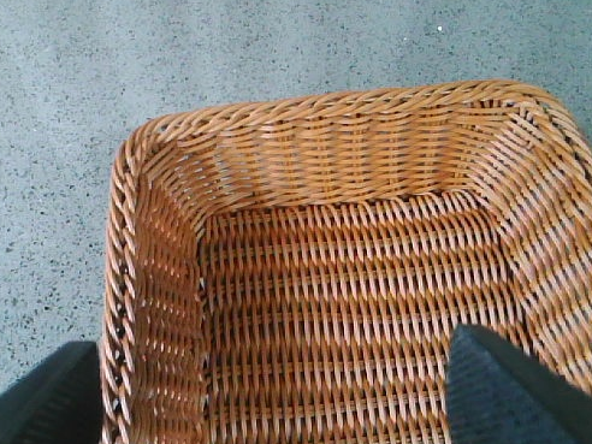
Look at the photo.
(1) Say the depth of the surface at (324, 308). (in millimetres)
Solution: 325
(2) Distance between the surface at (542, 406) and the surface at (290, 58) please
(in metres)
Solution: 0.390
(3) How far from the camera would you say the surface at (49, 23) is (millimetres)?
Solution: 458
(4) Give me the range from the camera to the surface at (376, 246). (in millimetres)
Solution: 344
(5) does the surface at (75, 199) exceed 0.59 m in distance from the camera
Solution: no
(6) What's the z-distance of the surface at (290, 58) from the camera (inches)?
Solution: 17.3
